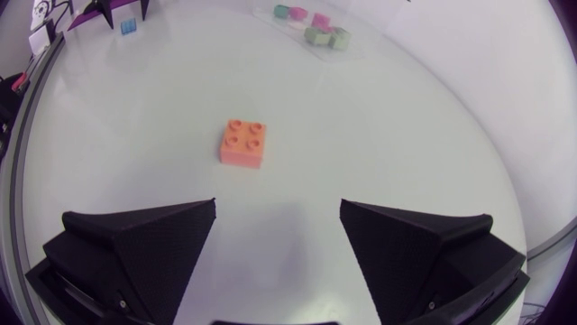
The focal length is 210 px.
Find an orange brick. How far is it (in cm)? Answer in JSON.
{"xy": [243, 139], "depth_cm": 15.2}
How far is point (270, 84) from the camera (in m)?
0.229
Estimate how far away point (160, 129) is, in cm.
16.4
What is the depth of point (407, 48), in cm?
50.4
